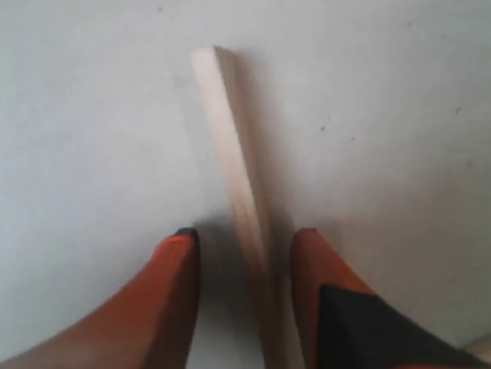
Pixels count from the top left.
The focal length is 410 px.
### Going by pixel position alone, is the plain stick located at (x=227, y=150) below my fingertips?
no

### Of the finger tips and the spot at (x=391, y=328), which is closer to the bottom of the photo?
the spot at (x=391, y=328)

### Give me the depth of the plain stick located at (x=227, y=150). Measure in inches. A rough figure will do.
4 inches

